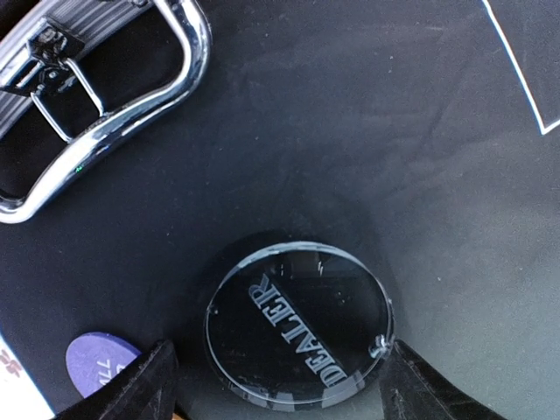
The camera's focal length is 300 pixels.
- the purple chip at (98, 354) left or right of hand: left
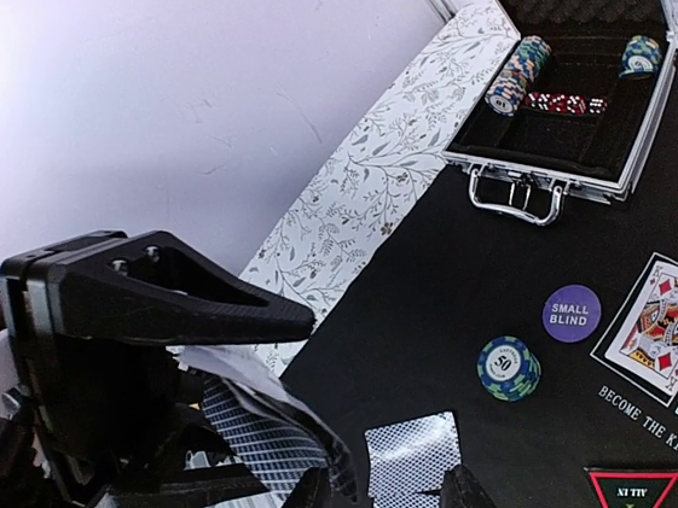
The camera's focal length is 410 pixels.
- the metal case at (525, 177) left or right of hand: right
